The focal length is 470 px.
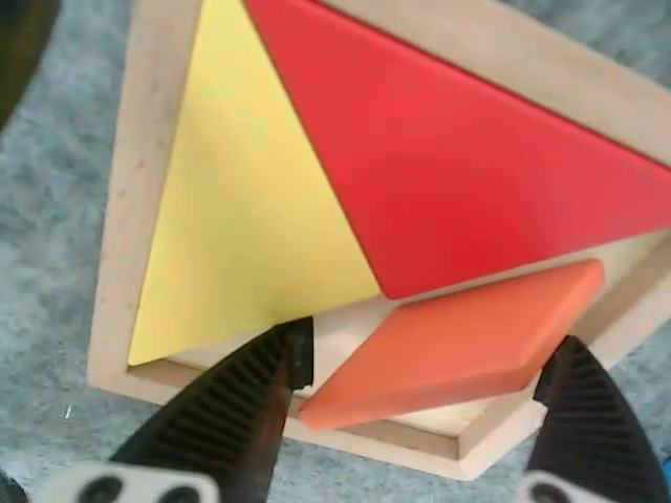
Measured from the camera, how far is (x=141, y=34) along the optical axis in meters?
0.074

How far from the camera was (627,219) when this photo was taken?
92 millimetres

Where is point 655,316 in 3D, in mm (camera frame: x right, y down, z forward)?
(71, 15, 108)

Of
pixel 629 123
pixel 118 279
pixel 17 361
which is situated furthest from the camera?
pixel 17 361

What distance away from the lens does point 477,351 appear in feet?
0.313

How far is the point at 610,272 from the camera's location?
0.108 metres

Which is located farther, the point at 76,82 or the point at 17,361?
the point at 17,361

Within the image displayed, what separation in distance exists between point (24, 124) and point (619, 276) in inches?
5.12

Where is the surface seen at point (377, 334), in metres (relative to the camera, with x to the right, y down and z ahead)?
(0.008, 0.020, 0.113)

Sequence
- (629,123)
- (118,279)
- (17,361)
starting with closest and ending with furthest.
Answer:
(629,123)
(118,279)
(17,361)

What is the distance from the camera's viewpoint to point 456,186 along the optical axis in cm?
8.8

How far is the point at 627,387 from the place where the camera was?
0.461ft

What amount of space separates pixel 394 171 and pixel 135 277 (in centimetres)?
6.1

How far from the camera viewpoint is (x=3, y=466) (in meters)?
0.172

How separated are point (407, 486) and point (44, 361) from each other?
129 mm

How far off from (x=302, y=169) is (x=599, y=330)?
3.14 inches

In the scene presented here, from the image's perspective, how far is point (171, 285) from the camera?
10.5cm

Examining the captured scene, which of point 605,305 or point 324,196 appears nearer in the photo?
point 324,196

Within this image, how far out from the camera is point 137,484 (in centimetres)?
7.1

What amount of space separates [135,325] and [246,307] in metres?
0.028

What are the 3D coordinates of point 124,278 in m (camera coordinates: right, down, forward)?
(-0.049, 0.006, 0.104)

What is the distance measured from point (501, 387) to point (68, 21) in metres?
0.102
